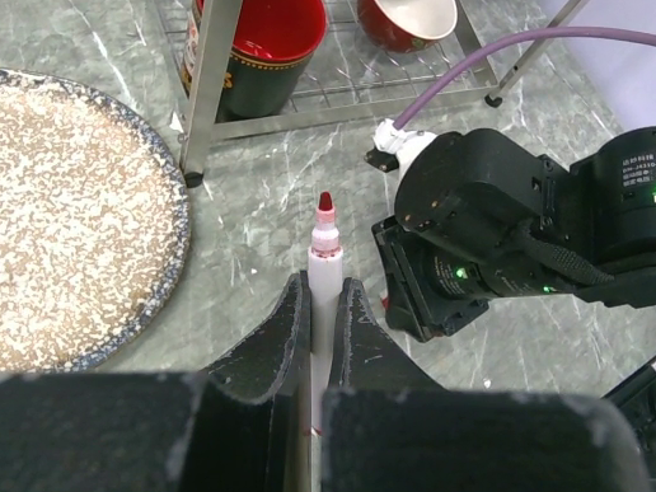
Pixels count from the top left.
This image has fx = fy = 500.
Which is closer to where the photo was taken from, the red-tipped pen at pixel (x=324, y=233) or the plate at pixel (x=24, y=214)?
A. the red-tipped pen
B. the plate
A
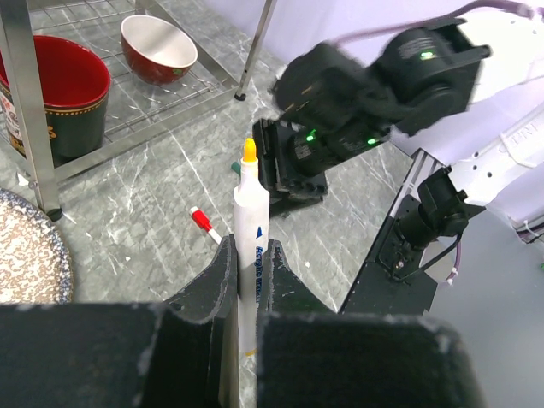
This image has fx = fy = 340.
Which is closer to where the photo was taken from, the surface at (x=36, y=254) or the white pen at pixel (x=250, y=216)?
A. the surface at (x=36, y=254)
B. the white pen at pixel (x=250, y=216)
B
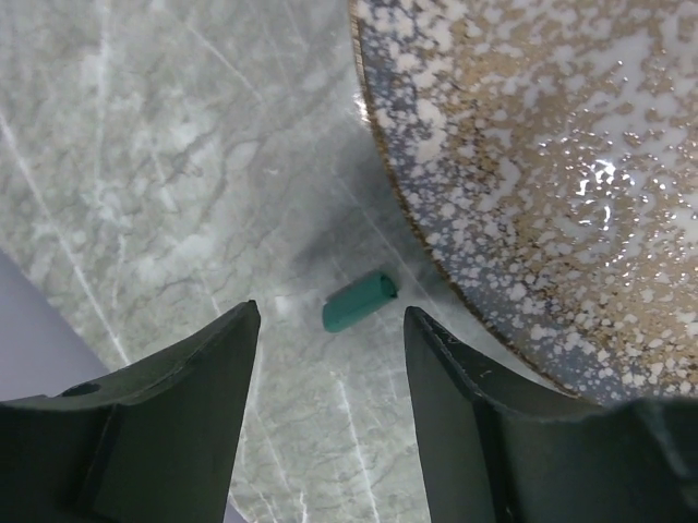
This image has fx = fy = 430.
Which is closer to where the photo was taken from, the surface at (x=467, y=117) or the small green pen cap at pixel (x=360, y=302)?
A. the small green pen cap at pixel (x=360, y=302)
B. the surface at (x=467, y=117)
B
